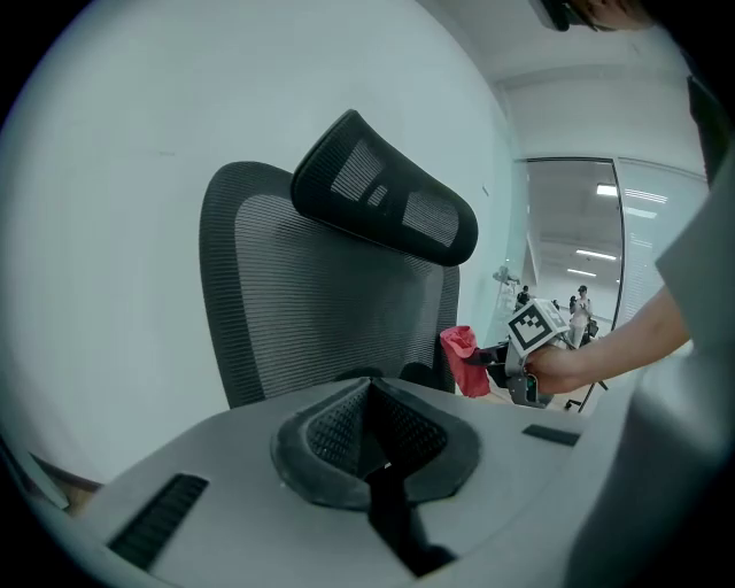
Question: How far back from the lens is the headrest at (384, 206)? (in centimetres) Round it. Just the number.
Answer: 23

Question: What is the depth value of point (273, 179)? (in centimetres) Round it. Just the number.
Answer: 19

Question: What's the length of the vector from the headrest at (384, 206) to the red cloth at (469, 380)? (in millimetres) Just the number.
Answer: 372

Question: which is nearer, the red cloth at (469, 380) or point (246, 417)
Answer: point (246, 417)

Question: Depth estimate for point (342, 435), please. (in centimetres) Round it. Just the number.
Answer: 7

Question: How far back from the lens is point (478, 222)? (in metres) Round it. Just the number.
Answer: 0.68

